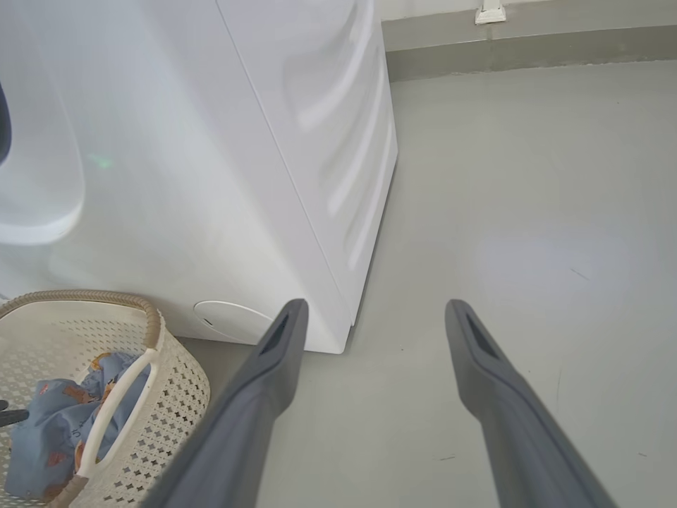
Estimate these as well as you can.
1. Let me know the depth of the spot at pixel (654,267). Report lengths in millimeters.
390 millimeters
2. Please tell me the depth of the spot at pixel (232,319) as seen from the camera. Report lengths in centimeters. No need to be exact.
39 centimeters
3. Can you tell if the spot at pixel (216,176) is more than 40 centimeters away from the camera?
no
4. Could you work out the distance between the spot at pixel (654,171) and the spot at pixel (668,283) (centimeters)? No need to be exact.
22 centimeters
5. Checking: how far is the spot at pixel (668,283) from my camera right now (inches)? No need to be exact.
15 inches
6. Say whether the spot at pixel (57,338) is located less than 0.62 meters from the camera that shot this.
yes
